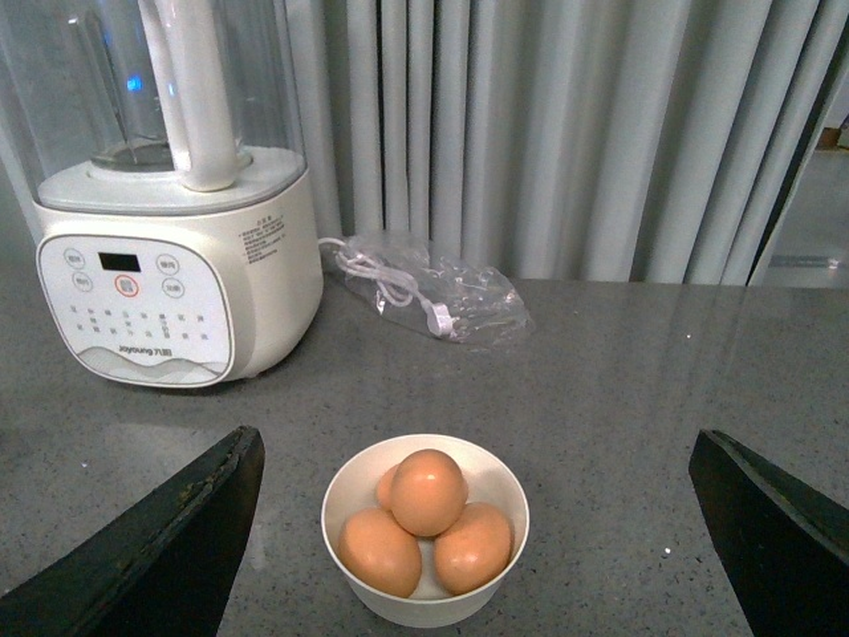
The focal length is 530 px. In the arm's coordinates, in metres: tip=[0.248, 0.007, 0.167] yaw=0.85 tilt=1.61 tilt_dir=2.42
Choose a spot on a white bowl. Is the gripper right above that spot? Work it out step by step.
White bowl: pixel (419, 609)
Going straight down, the gripper lands: below the image
Offset right in the image ≈ -0.016 m
Offset up in the image ≈ 0.087 m
Image right, in the arm's axes = (cos(yaw), sin(yaw)) = (cos(0.85), sin(0.85)) = (0.660, 0.751)
Image up, in the arm's axes = (-sin(yaw), cos(yaw)) = (-0.751, 0.660)
Move = offset right · image right + offset up · image up = -0.016 · (0.660, 0.751) + 0.087 · (-0.751, 0.660) = (-0.076, 0.045) m
New position = tip + move = (0.248, 0.007) + (-0.076, 0.045) = (0.172, 0.052) m
Length of the move = √((-0.076)² + 0.045²) = 0.088 m
Lined up (within 0.02 m)? 0.088 ≥ 0.02, so no
